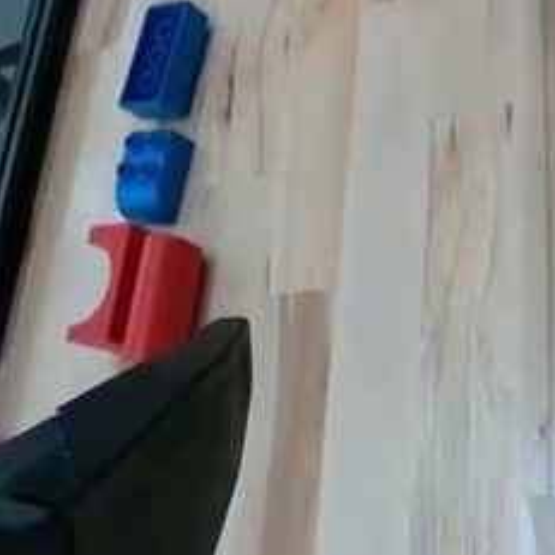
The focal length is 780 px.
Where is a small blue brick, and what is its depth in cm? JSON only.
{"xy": [159, 150], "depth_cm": 41.3}
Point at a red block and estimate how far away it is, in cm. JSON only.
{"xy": [145, 318], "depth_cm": 36.7}
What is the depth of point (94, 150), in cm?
47.0
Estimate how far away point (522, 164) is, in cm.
33.0
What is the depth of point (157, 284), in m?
0.37
